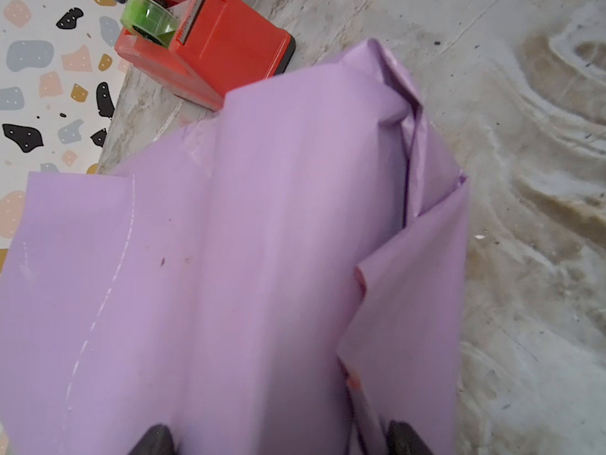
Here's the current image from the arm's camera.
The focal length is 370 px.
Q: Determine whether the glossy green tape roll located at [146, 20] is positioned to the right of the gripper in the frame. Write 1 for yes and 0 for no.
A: 0
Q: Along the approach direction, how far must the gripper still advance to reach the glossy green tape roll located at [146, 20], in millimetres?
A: Approx. 237 mm.
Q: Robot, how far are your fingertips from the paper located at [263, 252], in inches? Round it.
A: About 2 in from the paper located at [263, 252].
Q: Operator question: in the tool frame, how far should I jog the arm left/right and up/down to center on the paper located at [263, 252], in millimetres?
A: It's 3 mm left and 51 mm up.
